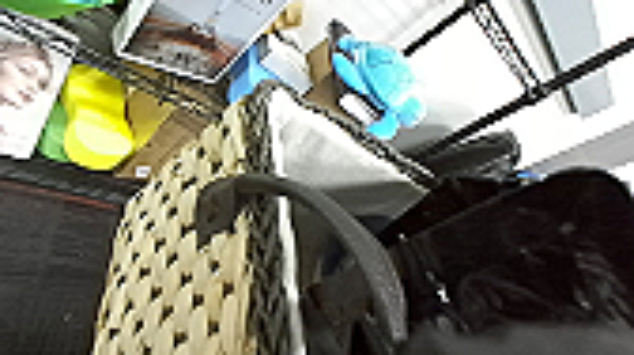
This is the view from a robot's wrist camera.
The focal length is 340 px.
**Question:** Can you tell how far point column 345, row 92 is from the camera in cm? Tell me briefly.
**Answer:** Close to 63.4cm.

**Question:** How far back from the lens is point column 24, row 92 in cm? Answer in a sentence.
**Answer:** The camera is 57.9cm from point column 24, row 92.

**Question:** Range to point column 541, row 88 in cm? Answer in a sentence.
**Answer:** Its depth is about 63.2cm.

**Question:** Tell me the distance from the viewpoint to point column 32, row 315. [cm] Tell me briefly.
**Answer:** 61.7cm from the camera.

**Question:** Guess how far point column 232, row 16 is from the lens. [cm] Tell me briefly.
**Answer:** Depth: 51.6cm.

